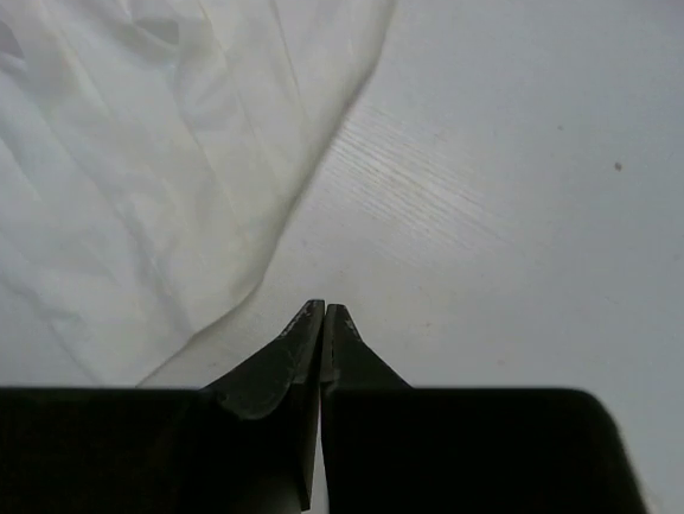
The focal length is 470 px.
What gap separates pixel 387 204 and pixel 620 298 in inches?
7.94

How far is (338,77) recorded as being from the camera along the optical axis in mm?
370

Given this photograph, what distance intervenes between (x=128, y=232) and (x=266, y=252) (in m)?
0.111

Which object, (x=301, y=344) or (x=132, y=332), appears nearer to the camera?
(x=301, y=344)

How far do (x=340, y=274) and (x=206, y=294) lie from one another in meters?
0.107

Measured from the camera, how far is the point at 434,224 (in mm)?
369

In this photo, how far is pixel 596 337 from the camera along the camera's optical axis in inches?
14.43

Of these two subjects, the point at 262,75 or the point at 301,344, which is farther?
the point at 262,75

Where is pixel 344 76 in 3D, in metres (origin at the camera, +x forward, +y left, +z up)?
(0.370, -0.002, 0.143)

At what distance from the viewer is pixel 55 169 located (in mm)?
370

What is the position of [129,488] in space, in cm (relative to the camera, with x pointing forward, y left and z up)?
(3.1, 1.4, -1.5)

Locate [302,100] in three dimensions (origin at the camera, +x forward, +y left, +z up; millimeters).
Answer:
(370, 31, 124)

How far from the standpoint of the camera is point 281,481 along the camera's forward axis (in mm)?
74

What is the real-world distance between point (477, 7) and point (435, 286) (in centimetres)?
22.5

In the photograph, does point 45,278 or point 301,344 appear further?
point 45,278

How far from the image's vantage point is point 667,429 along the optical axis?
365 millimetres

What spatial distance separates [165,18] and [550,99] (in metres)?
0.314

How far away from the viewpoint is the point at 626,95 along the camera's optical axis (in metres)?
0.369

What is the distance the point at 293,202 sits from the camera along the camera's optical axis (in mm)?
369

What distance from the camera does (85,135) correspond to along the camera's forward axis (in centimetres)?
37.0

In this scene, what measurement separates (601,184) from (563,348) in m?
0.134
